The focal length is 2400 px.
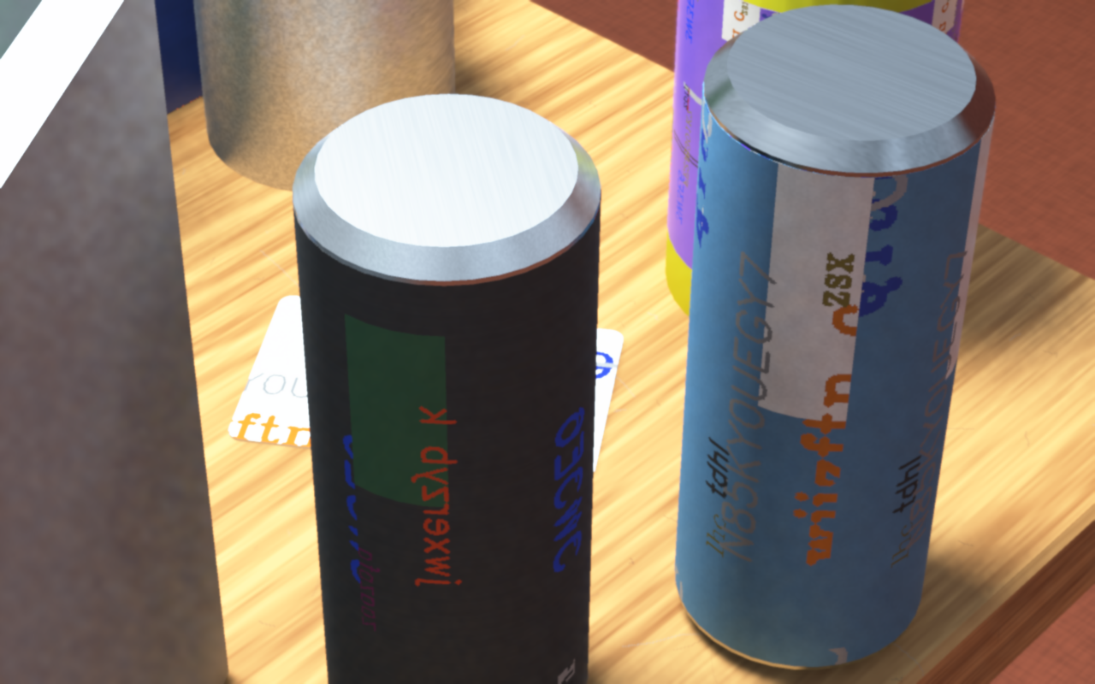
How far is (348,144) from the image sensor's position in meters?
0.415

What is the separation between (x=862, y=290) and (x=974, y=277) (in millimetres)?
181

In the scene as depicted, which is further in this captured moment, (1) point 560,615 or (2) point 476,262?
(1) point 560,615

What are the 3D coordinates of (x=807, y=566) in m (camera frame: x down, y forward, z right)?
(0.045, 0.477, 0.052)

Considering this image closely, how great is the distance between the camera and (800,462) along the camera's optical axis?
0.460m

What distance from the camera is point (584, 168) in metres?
0.412

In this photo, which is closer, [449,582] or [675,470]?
[449,582]

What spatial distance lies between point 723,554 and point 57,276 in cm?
16.9

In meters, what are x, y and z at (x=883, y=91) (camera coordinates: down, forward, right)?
(-0.045, 0.429, 0.060)

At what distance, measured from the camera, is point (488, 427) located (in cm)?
41.3

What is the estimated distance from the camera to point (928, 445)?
0.469m

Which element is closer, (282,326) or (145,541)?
(145,541)

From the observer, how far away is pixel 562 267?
401mm

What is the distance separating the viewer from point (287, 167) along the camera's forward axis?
62.7 cm

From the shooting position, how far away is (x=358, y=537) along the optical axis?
437mm

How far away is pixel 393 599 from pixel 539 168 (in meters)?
0.088

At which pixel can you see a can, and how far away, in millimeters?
(451, 391), 407 millimeters

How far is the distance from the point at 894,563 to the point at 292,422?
0.499 feet
